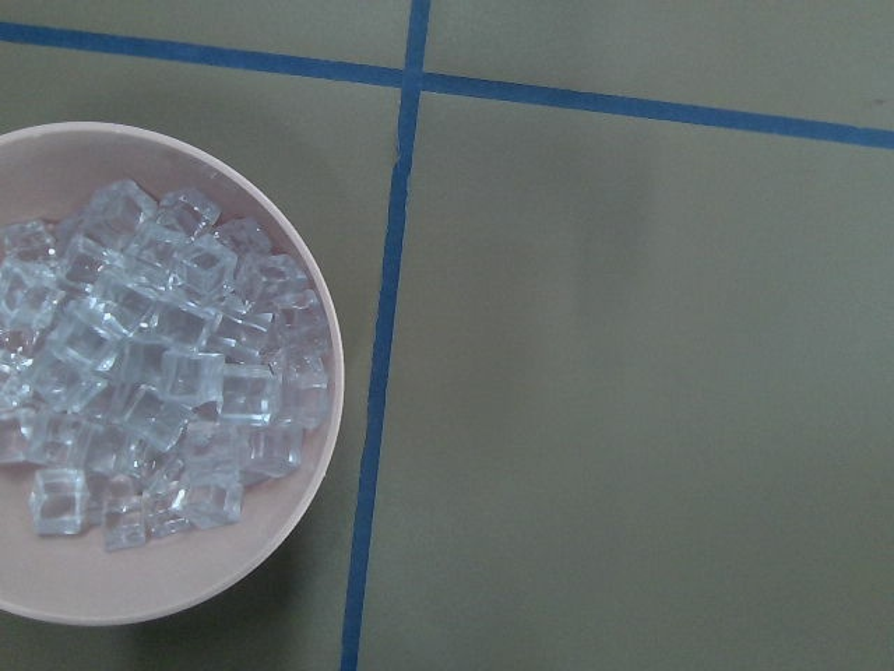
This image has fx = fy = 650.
I'd like to know the width of the ice at (57, 502).

Close to 27 mm.

How far do you reckon the bowl at (66, 580) is from the ice at (57, 502)?

roughly 40 mm

How far away does the bowl sit from the point where this was shot?

The depth is 287 mm.

